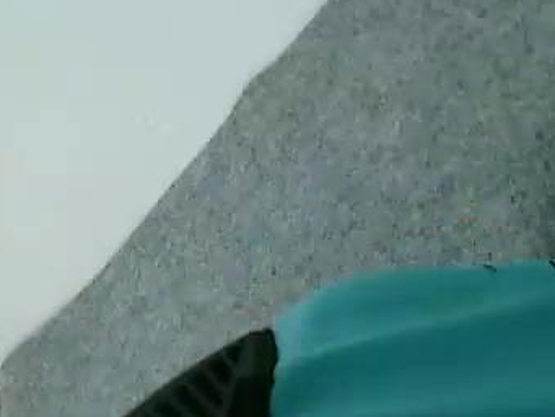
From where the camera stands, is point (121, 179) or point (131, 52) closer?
point (131, 52)

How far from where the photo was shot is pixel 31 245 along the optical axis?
1.911ft

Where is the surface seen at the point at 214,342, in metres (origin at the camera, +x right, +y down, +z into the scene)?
(-0.043, 0.091, 0.500)

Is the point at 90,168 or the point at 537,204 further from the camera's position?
the point at 90,168

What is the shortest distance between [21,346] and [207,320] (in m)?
0.229

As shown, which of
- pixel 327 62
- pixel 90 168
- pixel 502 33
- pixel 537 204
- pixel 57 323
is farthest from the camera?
pixel 57 323

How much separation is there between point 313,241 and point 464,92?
0.130 meters

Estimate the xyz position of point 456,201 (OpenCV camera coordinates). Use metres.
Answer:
(0.099, -0.004, 0.400)

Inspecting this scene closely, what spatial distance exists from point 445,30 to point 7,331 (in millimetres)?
439

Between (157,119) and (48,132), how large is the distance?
0.245ft

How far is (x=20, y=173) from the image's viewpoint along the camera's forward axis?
0.536m

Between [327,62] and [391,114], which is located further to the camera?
[327,62]

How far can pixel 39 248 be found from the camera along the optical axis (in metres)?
0.588

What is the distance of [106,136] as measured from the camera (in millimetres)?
536

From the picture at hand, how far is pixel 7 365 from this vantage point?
0.664 m

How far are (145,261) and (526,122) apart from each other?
31.2cm

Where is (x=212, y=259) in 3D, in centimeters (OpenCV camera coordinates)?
(-4.6, 3.6, 52.2)

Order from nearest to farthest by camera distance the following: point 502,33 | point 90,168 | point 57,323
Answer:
point 502,33 < point 90,168 < point 57,323

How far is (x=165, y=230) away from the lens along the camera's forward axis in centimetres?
56.5

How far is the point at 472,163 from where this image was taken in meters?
0.398

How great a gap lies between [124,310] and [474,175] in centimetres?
30.4

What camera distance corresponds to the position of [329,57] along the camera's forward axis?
0.493 metres

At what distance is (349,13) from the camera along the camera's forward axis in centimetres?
49.0
